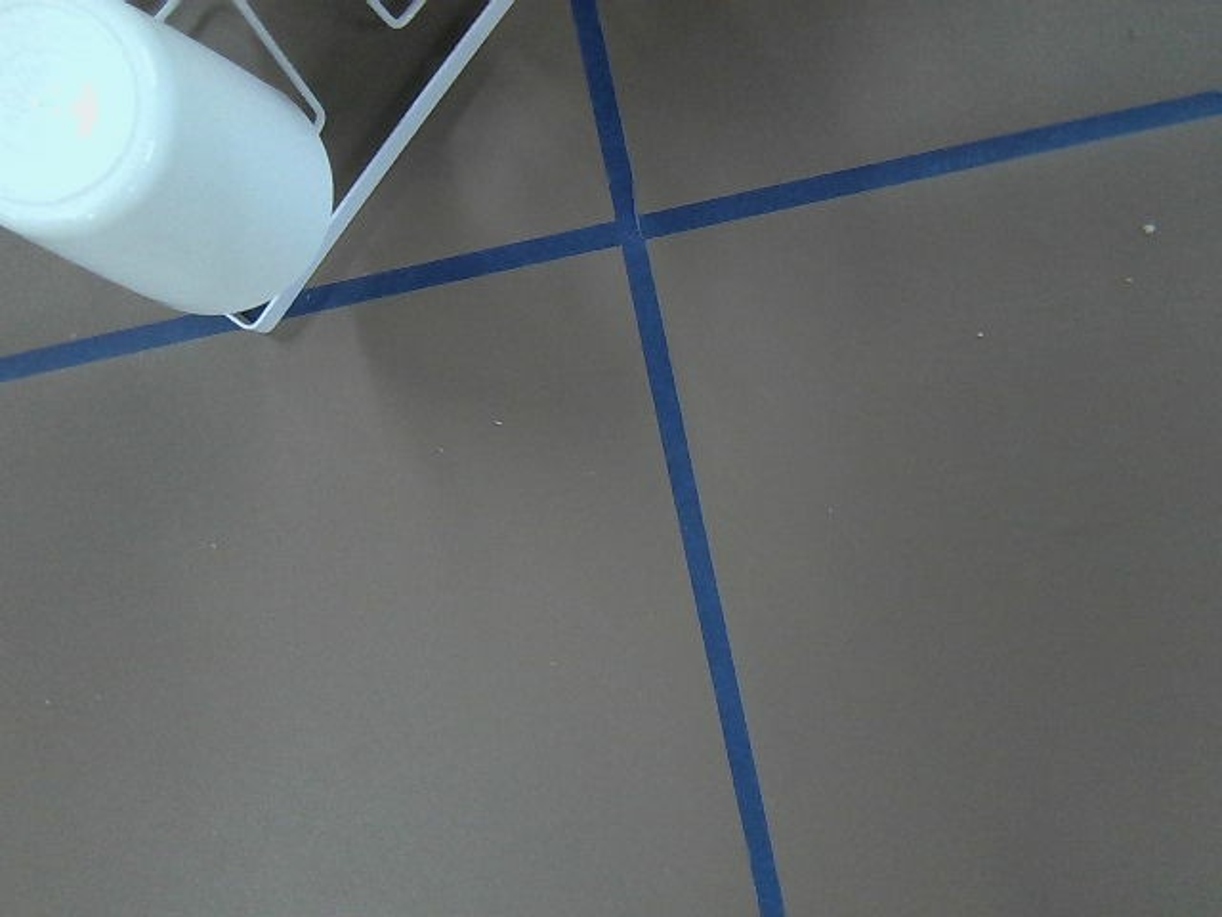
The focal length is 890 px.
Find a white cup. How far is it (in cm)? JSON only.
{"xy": [159, 167], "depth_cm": 19.5}
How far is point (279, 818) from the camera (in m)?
0.362
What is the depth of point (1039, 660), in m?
0.350
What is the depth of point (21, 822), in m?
0.365
